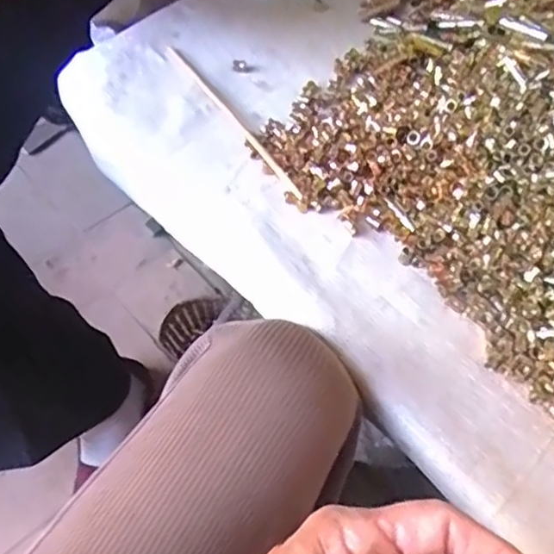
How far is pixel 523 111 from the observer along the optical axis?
1.475ft

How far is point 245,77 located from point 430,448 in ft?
1.147

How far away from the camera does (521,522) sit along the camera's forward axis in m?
0.340

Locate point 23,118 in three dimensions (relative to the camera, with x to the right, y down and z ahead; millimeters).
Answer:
(-267, -167, 665)

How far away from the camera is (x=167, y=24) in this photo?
0.578 meters

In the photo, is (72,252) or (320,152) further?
(72,252)

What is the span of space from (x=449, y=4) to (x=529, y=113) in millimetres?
178

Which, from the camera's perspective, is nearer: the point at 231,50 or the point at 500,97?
the point at 500,97

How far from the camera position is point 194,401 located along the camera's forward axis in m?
0.359

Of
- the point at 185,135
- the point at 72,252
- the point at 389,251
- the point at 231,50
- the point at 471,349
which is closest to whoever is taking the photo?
the point at 471,349

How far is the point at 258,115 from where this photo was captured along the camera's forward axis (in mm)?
520

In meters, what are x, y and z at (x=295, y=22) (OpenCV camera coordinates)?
(0.017, -0.241, 0.596)

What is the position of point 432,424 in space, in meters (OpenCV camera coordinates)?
(0.094, 0.089, 0.374)

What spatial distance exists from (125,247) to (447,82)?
0.596m

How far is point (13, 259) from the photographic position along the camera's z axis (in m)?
0.614

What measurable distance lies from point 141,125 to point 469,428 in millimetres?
345

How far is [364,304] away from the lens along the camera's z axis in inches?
16.61

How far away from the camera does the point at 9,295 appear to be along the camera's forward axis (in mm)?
629

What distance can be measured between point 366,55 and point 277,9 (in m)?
0.115

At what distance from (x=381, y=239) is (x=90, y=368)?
0.378m

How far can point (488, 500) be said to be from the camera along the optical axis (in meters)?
0.349

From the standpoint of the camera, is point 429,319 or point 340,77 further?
point 340,77

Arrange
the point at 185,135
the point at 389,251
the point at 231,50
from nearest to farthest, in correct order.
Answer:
the point at 389,251
the point at 185,135
the point at 231,50
